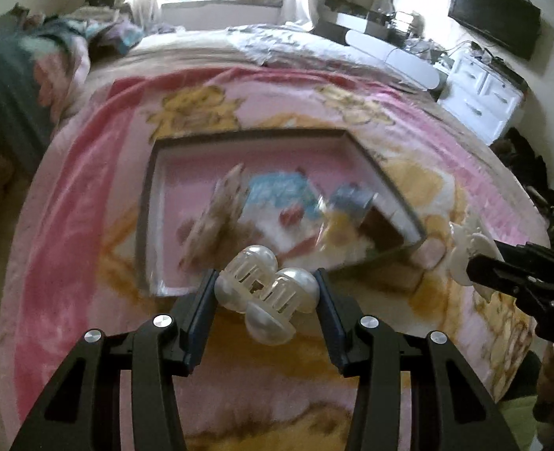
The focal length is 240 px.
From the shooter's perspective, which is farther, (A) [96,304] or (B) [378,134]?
(B) [378,134]

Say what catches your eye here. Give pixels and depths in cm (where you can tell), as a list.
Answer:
- wall screen (494,17)
- spotted bow (222,210): 20.3 cm
- shallow dark-walled tray (147,210): 22.9 cm

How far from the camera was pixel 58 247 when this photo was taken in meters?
0.205

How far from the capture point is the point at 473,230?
0.130 meters

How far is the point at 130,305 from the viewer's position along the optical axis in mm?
192

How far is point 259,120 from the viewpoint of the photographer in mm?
411

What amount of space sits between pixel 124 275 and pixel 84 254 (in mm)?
66

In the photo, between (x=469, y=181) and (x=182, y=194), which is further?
(x=469, y=181)

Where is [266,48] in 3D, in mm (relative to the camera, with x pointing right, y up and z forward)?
(-32, 675, 753)

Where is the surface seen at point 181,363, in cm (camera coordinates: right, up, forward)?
(-2.8, -4.2, 6.1)

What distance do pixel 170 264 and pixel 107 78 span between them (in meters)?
0.755

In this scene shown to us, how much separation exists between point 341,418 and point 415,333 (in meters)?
0.116

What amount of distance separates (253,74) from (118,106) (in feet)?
1.161

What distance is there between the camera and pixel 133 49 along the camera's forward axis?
2.595ft

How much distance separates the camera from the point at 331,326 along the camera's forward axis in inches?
3.22

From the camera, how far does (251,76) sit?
543mm

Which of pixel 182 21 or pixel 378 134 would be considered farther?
pixel 182 21

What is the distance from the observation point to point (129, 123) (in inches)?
14.43
